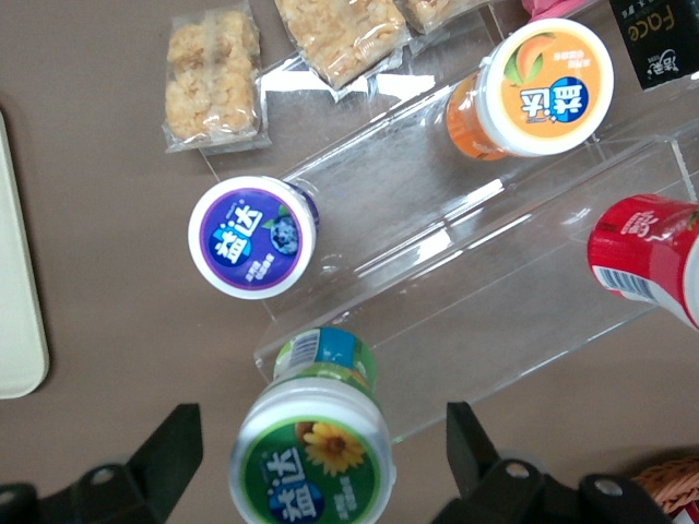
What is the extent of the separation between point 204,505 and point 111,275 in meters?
0.23

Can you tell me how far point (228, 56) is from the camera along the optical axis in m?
0.30

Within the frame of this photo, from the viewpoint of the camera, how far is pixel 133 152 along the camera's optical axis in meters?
0.34

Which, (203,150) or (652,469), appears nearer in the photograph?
(203,150)

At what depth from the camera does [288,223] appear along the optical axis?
0.603 ft

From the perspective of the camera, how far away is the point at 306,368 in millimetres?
159

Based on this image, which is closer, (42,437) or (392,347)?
(392,347)

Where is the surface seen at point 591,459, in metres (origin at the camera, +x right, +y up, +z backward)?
(0.221, -0.184, -0.389)

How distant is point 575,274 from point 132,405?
0.38m

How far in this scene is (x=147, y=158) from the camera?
0.35m

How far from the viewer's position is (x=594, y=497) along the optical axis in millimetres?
87

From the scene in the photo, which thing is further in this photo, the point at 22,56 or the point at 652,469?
the point at 652,469

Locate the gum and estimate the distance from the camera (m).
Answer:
(315,452), 0.134 m

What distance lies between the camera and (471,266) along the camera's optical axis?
0.21 meters

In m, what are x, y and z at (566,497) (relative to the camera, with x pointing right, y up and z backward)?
(0.048, -0.053, -0.094)

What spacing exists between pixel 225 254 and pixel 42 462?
1.187 ft

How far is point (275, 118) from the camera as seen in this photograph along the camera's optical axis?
0.34 m

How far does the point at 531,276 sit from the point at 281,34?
26.6cm
